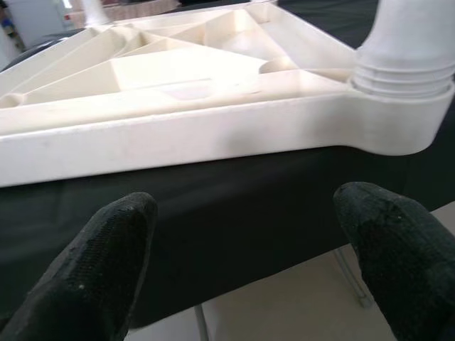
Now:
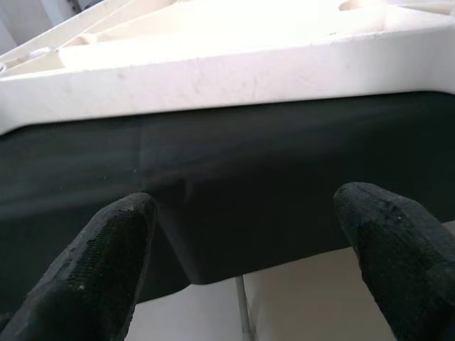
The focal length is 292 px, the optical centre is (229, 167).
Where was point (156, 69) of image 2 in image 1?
[83, 136]
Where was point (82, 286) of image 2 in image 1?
on the gripper
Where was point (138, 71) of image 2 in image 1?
[65, 138]
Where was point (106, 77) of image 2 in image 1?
[30, 145]
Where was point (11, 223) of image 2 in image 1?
out of view
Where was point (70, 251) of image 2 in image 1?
on the gripper
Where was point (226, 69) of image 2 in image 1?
[153, 134]
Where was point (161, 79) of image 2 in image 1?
[88, 145]
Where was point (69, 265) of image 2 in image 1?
on the gripper
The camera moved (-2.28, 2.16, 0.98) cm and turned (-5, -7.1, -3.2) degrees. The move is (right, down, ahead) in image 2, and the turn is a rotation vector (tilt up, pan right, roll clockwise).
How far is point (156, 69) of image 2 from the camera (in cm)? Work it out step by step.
Same point in image 1: (83, 136)
Lens distortion: small
Corrected for the turn = (83, 136) rotated by (5, 7.1, 3.2) degrees = (127, 105)
Parallax in y = 105 - 69 = 36 px
Pixels from centre = 105 - 167 = -62 px
Depth = (focal length * move down - pixels from centre * move ahead) / parallax = (292 * 2.16 - (-62) * 0.98) / 36 = (630.72 - (-60.76)) / 36 = 691.48 / 36 = 19.2 cm
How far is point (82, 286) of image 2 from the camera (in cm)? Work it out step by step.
Same point in image 1: it moves with the camera, so can't triangulate
Depth by eye ~ 5.8 cm
